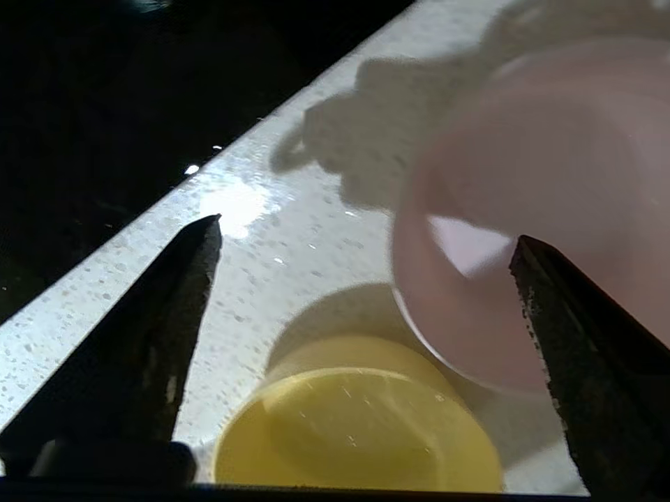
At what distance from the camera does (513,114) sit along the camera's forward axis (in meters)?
0.180

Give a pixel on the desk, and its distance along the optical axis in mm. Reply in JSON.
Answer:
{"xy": [268, 230], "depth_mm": 198}

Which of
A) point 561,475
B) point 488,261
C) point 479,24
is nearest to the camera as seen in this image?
point 479,24

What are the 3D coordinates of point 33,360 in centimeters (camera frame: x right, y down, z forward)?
(-15.6, 5.7, 22.8)

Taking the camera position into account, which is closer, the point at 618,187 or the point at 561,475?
the point at 618,187

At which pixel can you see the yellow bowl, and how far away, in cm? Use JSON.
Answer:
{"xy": [358, 425], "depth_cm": 22.9}

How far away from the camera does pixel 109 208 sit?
0.193m

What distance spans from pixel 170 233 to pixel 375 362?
10.5cm

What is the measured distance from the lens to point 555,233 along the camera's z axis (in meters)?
0.197

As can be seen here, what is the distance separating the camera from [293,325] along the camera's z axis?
0.214 m

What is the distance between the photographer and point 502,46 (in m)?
0.170

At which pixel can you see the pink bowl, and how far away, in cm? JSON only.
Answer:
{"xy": [581, 202], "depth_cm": 19.2}

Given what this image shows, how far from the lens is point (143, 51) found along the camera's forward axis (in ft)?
0.560

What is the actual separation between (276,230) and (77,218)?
0.286 ft

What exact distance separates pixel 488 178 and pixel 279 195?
0.087 meters

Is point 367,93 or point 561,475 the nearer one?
point 367,93

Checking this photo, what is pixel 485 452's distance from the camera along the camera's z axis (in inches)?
7.45

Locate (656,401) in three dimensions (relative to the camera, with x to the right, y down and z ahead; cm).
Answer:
(4.9, 2.3, 6.9)

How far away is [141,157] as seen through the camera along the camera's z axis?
0.185 m

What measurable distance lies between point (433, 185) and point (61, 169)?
6.11 inches
